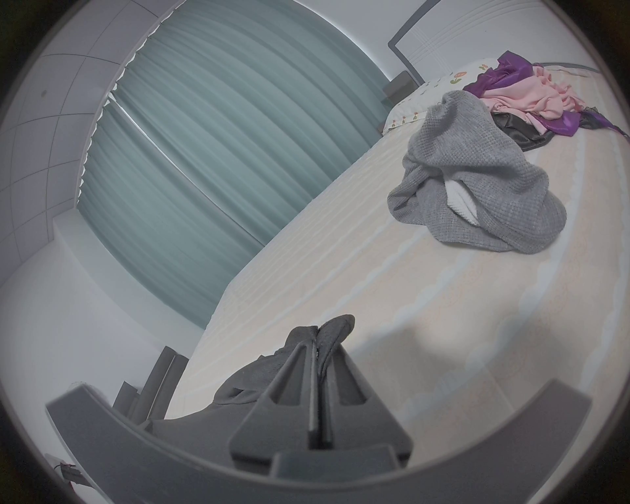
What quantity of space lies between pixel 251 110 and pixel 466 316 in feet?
4.958

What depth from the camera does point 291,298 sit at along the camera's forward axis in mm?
343

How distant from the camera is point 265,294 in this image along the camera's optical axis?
47.8 cm

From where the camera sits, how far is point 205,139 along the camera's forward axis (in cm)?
103.4

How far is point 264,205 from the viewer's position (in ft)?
4.332

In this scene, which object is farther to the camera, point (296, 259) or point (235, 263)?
point (235, 263)

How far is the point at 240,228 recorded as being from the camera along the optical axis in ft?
4.589

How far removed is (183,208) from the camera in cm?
128.6

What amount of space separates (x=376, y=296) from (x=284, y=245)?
57.1 cm

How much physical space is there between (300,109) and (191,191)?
1.110 metres

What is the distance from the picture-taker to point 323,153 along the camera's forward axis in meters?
1.170

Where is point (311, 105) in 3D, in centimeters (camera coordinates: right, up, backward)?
(-2.2, 106.5, -100.2)

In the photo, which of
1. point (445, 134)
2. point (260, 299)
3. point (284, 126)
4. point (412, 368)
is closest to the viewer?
point (412, 368)

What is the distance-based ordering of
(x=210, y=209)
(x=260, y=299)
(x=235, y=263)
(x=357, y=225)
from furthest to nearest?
(x=235, y=263) → (x=210, y=209) → (x=260, y=299) → (x=357, y=225)

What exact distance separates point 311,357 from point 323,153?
1353mm

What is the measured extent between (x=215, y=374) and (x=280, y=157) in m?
1.314

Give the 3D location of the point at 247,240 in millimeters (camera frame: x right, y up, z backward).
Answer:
(-602, 102, -1449)

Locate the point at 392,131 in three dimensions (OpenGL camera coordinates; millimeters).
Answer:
(419, 648, -751)

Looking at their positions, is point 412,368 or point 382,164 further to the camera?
point 382,164

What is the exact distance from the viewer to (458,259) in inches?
5.51

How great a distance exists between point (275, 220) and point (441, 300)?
1360mm

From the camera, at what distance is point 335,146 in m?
1.153

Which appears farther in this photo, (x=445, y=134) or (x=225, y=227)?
(x=225, y=227)
